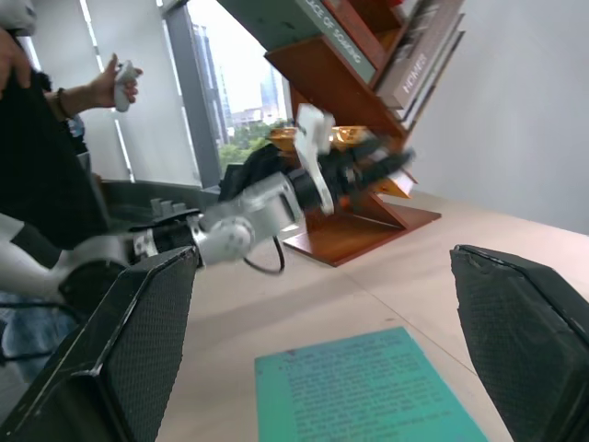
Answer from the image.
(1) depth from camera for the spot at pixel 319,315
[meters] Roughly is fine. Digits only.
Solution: 0.46
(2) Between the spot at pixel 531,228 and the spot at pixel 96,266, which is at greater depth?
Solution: spot at pixel 531,228
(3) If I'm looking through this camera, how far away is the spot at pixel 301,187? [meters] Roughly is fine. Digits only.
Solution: 0.40
